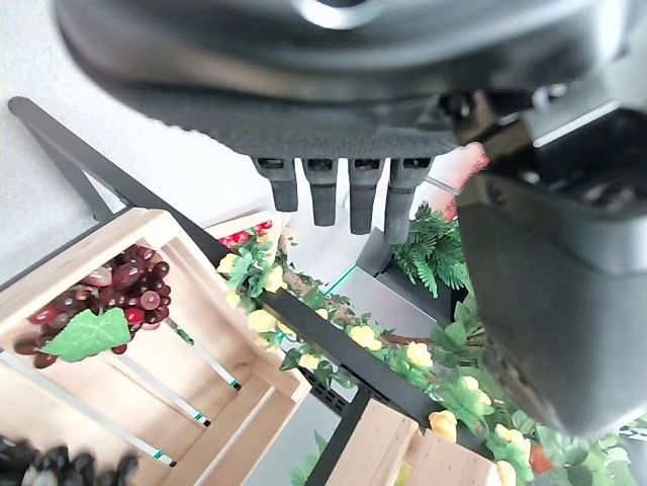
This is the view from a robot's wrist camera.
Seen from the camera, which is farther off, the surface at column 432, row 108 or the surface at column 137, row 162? surface at column 137, row 162
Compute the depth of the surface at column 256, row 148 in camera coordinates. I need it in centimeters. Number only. 7.2
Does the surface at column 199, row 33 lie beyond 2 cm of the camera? Yep.
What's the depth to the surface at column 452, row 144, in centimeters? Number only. 6.7
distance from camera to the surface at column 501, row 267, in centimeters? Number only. 7.3
